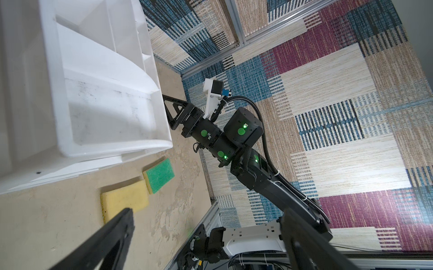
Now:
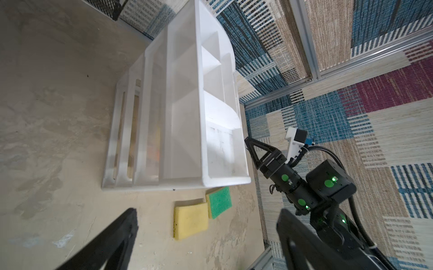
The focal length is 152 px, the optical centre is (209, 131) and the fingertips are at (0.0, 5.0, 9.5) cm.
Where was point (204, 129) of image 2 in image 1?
[58, 77]
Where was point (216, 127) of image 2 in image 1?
[124, 90]
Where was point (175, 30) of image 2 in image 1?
out of view
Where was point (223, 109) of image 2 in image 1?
[120, 63]
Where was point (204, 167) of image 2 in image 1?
[63, 131]
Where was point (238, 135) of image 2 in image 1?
[158, 99]
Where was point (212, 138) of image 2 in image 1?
[119, 103]
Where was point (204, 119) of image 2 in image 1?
[58, 62]
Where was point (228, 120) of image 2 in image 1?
[139, 81]
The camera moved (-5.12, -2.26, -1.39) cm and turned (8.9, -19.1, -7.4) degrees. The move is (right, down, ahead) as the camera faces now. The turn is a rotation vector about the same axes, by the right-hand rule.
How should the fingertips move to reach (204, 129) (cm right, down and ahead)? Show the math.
In image 1: (58, 77)
Lens distortion: small
With the camera's turn undone = (58, 77) rotated by (-8.9, 19.1, 7.4) degrees = (144, 99)
Shift in x = 144 - 204 = -60 px
Pixels from centre = 144 - 209 = -65 px
Depth = (focal length * move right - pixels from centre * move ahead) / shift = (152 * (-5.12) - (-65) * (-1.39)) / (-60) = (-778.24 - 90.35) / (-60) = -868.59 / (-60) = 14.5 cm
Right of the camera = (x - centre x) * depth / focal length = (204 - 209) * 14.5 / 152 = -0.5 cm
Down from the camera = (y - centre y) * depth / focal length = (129 - 131) * 14.5 / 152 = -0.2 cm
Offset = (right, down, depth) - fingertips = (-0.5, -0.2, 14.5) - (0.0, 5.0, 9.5) = (-0.5, -5.2, 5.0) cm
Between the fingers? no
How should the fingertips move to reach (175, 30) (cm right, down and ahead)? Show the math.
In image 1: out of view, so can't triangulate
Depth: about 19.7 cm
Right of the camera: about -4.4 cm
Down from the camera: about -12.3 cm
Offset = (right, down, depth) - fingertips = (-4.4, -12.3, 19.7) - (0.0, 5.0, 9.5) = (-4.4, -17.3, 10.2) cm
Between the fingers? no
